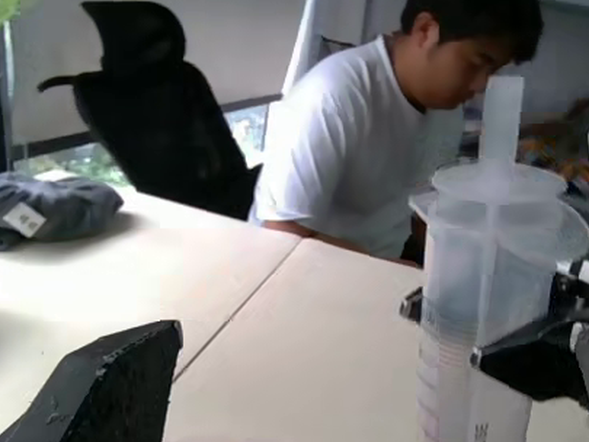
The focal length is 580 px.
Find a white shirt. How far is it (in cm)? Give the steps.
Position in the image: (349, 146)
Edge pixels: (336, 235), (387, 50)
Size in pixels = √((387 − 336)² + (235 − 50)²) = 192 px
Real size ≈ 33.7 cm
Depth = focal length × real size ÷ size in pixels = 580 × 33.7 ÷ 192 = 101.8 cm
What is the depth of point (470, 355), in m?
0.192
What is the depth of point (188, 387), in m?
0.450
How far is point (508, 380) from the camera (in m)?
0.185
